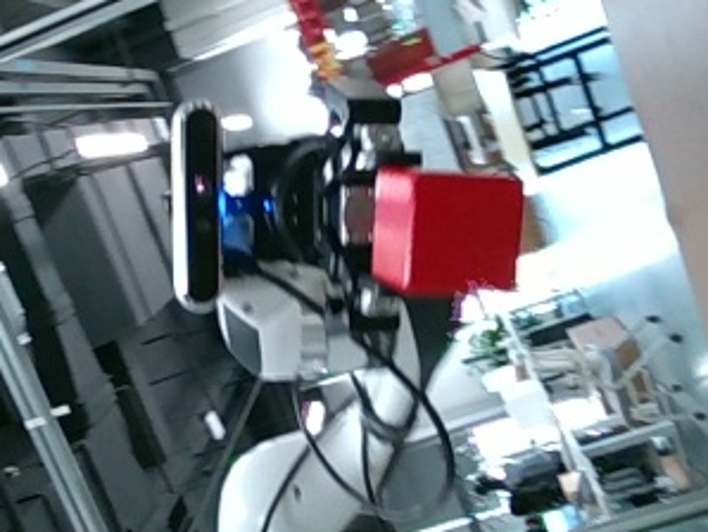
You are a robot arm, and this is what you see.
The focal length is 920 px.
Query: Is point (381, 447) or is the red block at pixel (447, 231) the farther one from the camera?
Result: point (381, 447)
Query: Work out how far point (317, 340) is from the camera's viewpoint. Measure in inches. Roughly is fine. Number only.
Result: 20
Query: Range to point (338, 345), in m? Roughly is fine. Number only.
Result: 0.52
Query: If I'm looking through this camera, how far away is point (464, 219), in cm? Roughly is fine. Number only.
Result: 37
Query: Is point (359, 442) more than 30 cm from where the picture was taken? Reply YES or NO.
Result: YES.
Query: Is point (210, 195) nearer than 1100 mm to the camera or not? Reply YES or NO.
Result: YES.
